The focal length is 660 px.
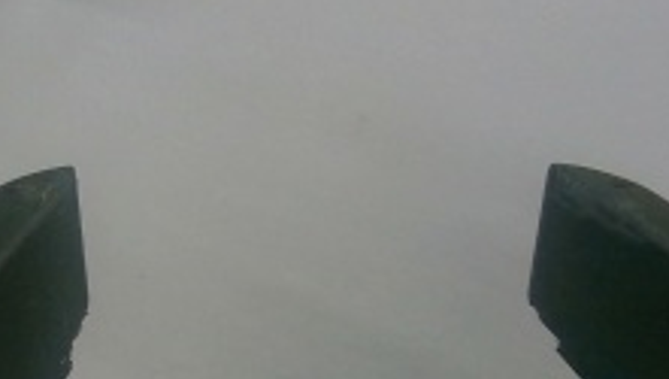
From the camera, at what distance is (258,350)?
0.167 meters

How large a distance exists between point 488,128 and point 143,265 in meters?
0.113

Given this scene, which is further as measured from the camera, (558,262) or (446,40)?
(446,40)

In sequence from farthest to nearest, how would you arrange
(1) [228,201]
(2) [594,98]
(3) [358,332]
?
(2) [594,98], (1) [228,201], (3) [358,332]

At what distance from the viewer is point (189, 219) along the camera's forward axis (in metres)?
0.189

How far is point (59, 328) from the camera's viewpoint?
0.086 meters

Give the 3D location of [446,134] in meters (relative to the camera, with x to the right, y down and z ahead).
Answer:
(0.034, -0.017, 0.209)

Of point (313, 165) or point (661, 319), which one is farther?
point (313, 165)

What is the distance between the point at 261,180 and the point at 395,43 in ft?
0.237

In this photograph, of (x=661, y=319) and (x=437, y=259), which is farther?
(x=437, y=259)

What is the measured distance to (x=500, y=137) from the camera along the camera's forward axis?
208mm

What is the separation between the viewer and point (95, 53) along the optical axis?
22.9 centimetres

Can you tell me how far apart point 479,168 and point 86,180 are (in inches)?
4.71

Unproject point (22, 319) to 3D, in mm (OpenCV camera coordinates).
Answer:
(-38, 16, 75)

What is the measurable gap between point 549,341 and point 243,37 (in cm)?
14.1

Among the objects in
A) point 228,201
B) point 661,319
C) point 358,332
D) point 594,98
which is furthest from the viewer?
point 594,98

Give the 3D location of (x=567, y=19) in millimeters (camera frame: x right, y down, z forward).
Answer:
(80, -58, 240)

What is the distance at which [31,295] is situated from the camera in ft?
0.254

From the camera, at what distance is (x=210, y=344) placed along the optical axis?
167 mm

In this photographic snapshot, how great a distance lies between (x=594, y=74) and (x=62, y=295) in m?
0.190

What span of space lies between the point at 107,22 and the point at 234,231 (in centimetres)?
10.6

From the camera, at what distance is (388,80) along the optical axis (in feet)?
0.729

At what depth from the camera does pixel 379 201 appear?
0.194 metres
